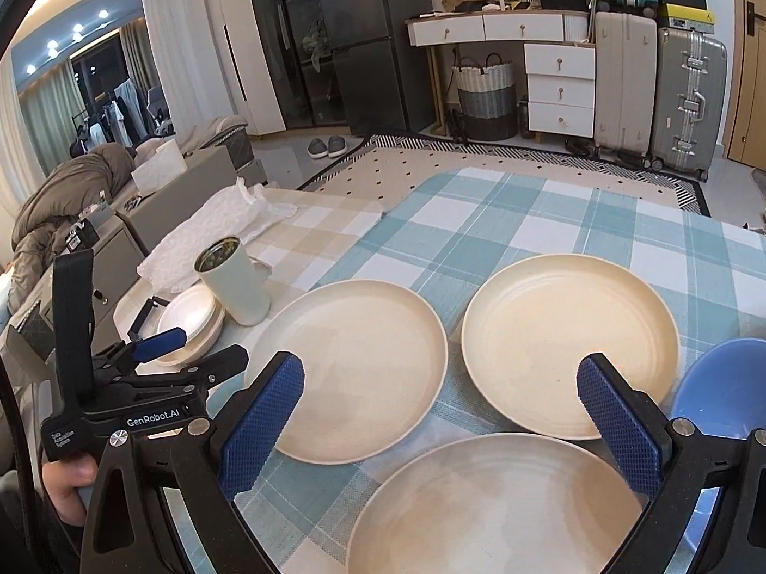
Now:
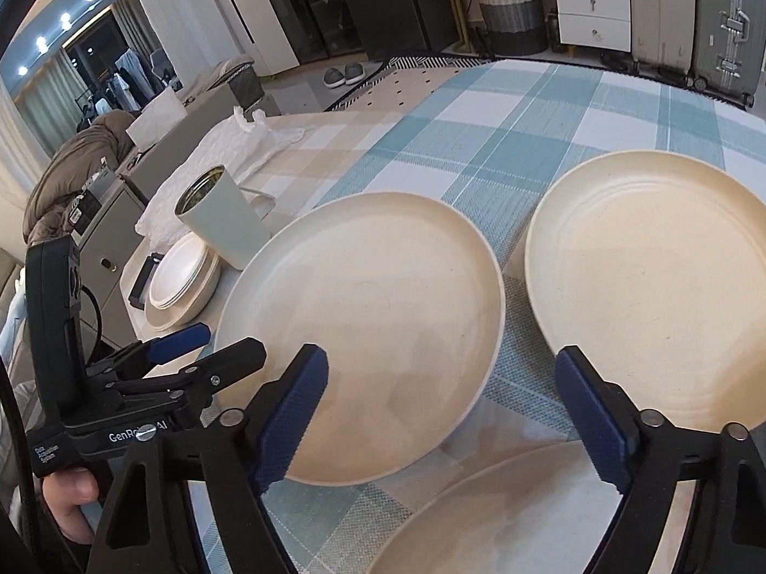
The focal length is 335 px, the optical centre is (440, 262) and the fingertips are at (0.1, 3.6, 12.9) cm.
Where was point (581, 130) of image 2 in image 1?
[517, 236]
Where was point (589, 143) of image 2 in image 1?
[522, 246]
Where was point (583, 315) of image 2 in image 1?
[502, 373]
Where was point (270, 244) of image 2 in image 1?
[283, 312]
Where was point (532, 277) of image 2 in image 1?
[466, 345]
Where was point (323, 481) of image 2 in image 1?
[317, 460]
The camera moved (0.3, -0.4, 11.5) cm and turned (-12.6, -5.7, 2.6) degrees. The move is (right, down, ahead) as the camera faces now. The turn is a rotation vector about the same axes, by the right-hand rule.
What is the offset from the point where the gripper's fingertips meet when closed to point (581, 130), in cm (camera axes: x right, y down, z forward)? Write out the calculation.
In image 1: (517, 236)
Lens distortion: too large to triangulate
Estimated depth ≈ 29.0 cm
Right of the camera ≈ 13.9 cm
Down from the camera ≈ -13.0 cm
Offset = (right, down, depth) − fingertips = (13.9, -13.0, 29.0) − (0.1, 3.6, 12.9) = (13.8, -16.6, 16.1) cm
Would the fingertips close on that exact spot? no
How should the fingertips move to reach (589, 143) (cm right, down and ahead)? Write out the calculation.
In image 1: (522, 246)
Lens distortion: too large to triangulate
Estimated depth ≈ 27.7 cm
Right of the camera ≈ 14.1 cm
Down from the camera ≈ -11.2 cm
Offset = (right, down, depth) − fingertips = (14.1, -11.2, 27.7) − (0.1, 3.6, 12.9) = (14.0, -14.8, 14.8) cm
Would the fingertips close on that exact spot? no
